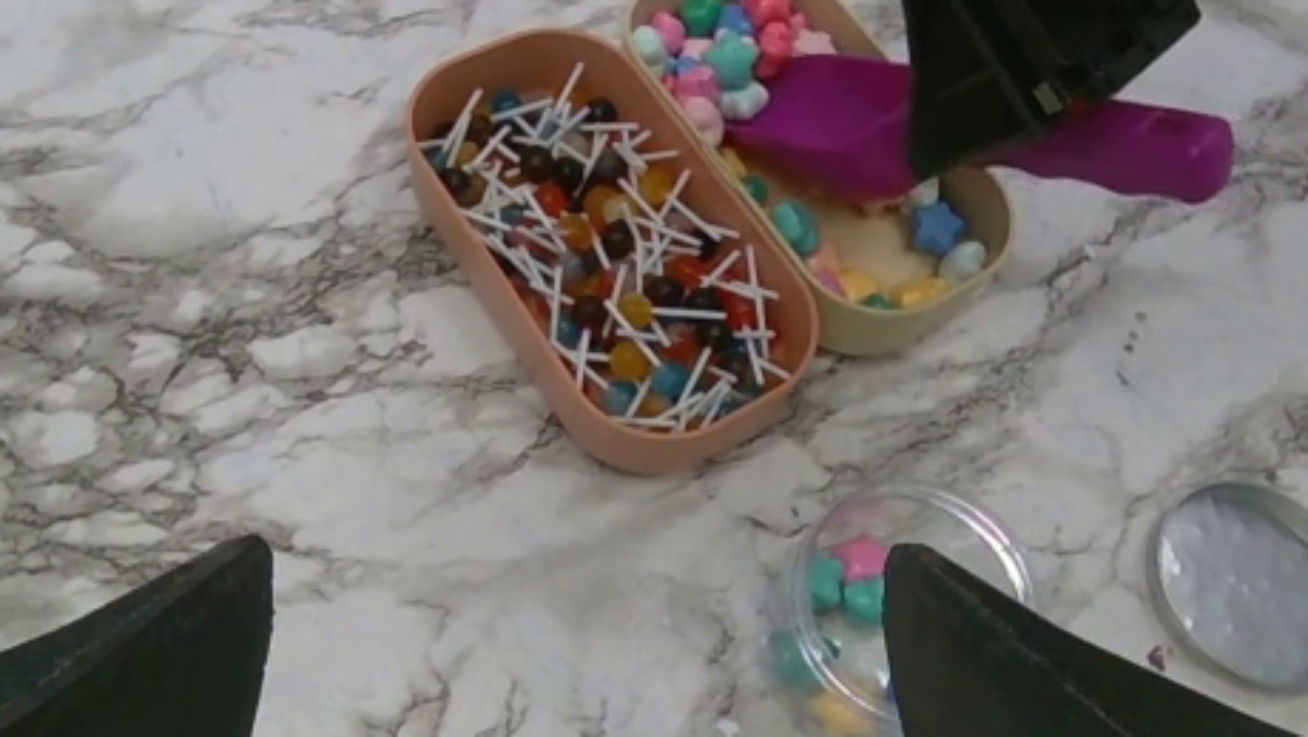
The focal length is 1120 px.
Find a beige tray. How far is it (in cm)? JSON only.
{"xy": [524, 61], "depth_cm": 47.1}
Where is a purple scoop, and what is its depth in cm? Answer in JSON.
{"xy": [834, 118], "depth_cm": 44.6}
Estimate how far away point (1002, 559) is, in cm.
43.6
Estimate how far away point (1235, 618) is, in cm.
43.6
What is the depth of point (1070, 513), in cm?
44.9
